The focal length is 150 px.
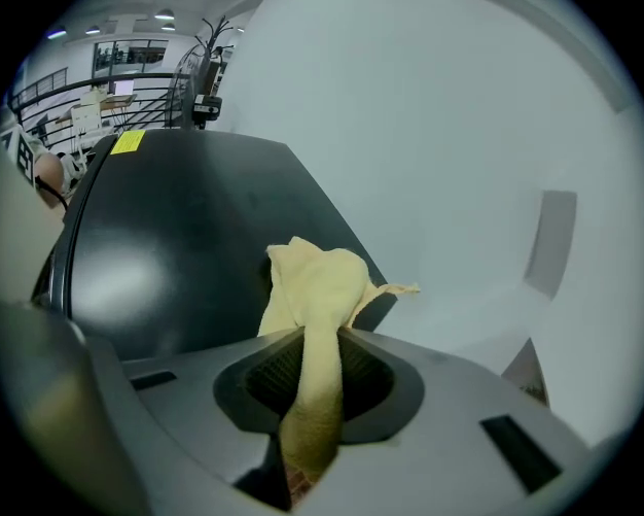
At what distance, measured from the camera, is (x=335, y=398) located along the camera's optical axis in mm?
85

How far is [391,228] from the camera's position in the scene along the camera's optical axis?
472mm

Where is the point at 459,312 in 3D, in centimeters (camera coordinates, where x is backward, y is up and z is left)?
(-36.8, -16.7, -41.5)

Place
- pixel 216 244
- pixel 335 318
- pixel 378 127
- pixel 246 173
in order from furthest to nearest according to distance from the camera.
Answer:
pixel 378 127 > pixel 246 173 > pixel 216 244 > pixel 335 318

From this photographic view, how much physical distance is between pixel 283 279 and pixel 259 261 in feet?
0.124

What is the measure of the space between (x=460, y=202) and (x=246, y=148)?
0.526m

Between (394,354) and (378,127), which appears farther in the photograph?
(378,127)

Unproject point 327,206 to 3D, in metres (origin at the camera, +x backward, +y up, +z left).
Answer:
(-0.271, 0.092, -0.010)

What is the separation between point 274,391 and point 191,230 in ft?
0.509

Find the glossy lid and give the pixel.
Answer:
(167, 234)

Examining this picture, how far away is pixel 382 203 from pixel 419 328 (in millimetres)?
448

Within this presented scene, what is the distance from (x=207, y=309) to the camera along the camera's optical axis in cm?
10.6

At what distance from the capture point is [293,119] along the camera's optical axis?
0.570m

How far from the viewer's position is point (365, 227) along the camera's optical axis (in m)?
0.527

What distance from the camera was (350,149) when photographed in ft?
1.561

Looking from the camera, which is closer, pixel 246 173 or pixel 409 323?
pixel 246 173

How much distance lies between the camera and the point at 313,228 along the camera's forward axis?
0.221 metres

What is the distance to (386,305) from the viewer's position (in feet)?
0.724
